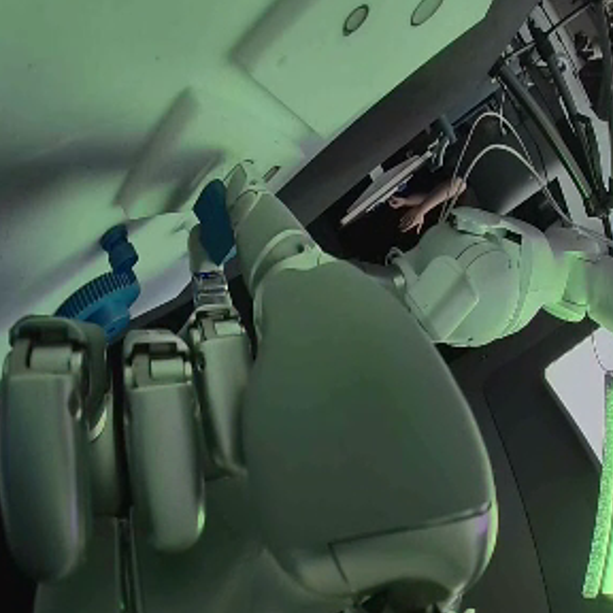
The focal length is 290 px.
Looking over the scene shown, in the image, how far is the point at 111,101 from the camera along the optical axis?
0.06 m

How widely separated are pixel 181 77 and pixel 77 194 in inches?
1.88

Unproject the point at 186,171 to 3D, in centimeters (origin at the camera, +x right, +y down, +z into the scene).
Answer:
(-5.0, -4.6, 11.0)

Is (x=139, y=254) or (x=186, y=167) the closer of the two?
(x=186, y=167)

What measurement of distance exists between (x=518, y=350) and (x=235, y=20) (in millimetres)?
3028

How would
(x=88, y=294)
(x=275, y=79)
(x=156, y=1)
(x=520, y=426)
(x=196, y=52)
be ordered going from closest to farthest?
(x=156, y=1), (x=196, y=52), (x=275, y=79), (x=88, y=294), (x=520, y=426)

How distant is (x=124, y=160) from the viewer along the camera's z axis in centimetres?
8.1

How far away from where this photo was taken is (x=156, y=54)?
0.184ft

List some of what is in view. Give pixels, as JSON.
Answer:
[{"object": "blue block", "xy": [213, 216]}]

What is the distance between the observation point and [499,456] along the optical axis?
5.613 ft

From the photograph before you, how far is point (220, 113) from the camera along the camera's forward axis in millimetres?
95

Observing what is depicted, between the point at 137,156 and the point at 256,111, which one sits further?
the point at 256,111

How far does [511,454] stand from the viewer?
164.7 cm

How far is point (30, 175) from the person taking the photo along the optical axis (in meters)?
0.05

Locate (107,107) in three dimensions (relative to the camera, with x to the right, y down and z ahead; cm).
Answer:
(-5.2, -4.3, 5.8)

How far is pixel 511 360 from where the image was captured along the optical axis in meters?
2.28

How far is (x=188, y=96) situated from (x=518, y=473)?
223.5 centimetres

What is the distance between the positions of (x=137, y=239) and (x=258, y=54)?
0.10m
